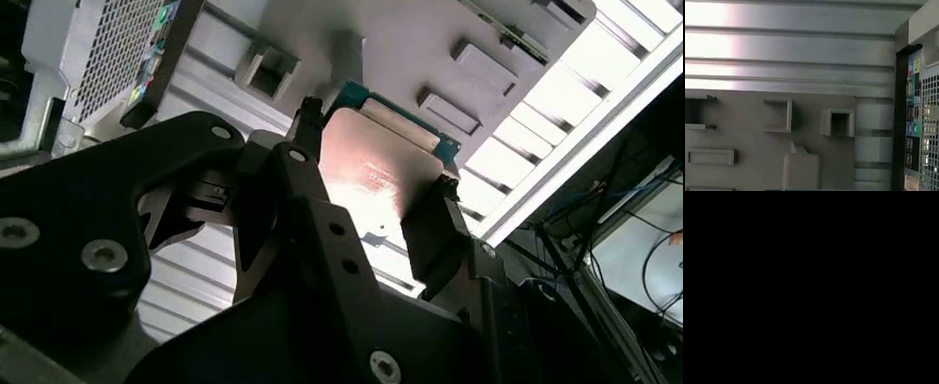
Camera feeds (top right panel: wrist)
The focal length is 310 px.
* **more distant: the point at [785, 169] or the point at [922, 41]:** The point at [922, 41].
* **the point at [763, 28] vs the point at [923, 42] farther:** The point at [763, 28].
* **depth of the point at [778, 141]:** 36.8cm.
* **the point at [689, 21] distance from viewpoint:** 38.0cm.
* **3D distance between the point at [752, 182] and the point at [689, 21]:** 21.5cm.
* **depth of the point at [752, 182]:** 36.2cm.
